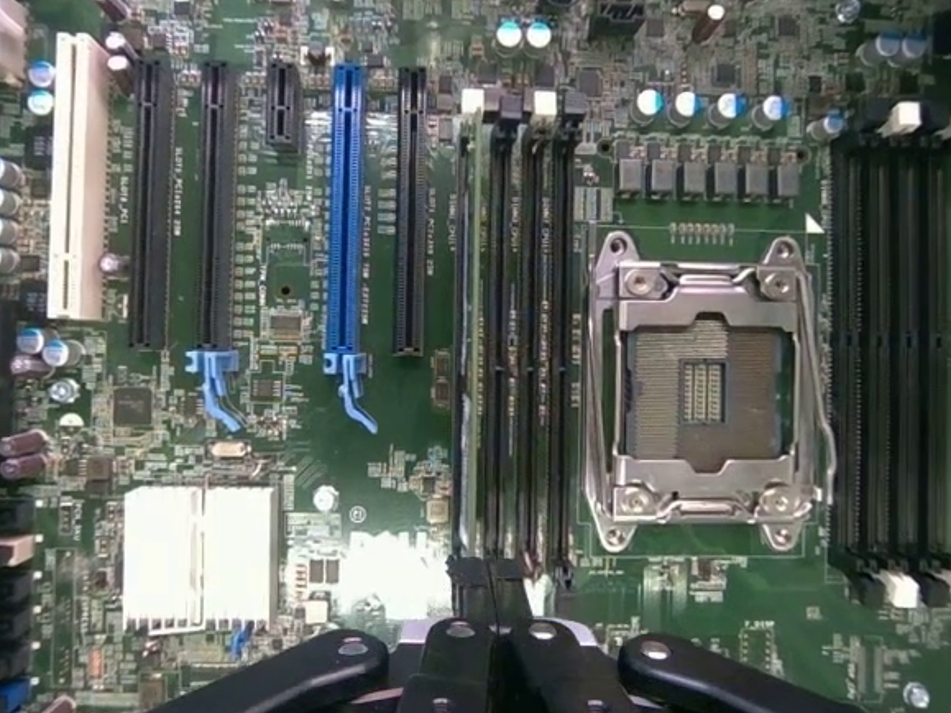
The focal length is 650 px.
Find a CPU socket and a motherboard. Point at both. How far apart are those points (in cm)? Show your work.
CPU socket: pixel (707, 429), depth ≈ 20.9 cm
Motherboard: pixel (539, 257), depth ≈ 20.9 cm
Difference in the image plane ≈ 7.8 cm
Depth difference = 20.9 − 20.9 = 0.0 cm
Total distance = √(difference in the image plane² + depth difference²) = √(7.8² + 0.0²) = 7.8 cm
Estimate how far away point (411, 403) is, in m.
0.21
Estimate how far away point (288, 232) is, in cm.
20.8
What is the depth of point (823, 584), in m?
0.21
